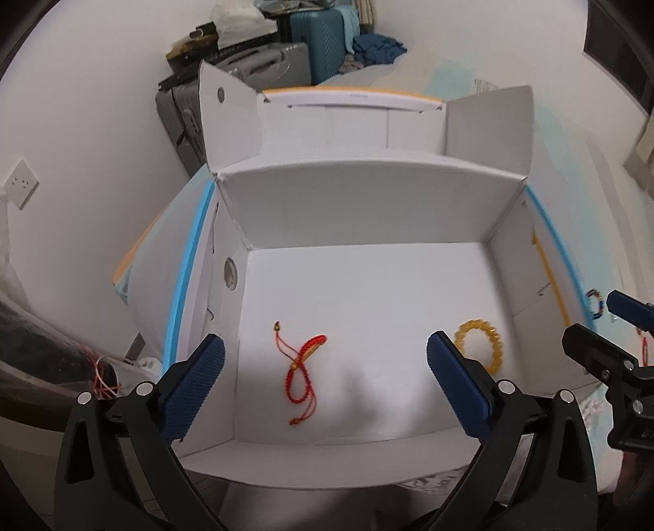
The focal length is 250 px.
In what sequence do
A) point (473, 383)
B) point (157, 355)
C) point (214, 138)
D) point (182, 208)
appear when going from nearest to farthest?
point (473, 383) → point (214, 138) → point (157, 355) → point (182, 208)

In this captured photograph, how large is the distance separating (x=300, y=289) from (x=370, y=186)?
132mm

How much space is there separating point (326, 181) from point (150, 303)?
11.64 inches

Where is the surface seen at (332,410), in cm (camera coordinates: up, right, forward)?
(-13.4, 0.8, 21.1)

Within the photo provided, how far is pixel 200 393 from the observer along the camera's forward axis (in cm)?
8.0

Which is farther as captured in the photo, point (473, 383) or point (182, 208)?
point (182, 208)

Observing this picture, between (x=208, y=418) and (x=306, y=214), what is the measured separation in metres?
0.213

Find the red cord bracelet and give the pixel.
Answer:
(300, 360)

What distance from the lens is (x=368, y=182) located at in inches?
8.78

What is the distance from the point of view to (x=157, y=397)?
0.060 meters

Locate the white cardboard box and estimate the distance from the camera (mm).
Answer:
[368, 204], 246 mm

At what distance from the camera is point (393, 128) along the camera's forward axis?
0.382m

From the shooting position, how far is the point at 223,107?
21.7cm

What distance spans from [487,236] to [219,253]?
1.081 feet

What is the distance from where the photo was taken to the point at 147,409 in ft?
0.172

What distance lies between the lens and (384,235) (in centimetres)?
29.0

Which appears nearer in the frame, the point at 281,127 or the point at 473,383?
the point at 473,383

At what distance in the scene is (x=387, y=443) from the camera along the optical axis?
0.599 ft

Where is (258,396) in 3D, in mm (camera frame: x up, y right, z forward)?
(-126, -65, 219)
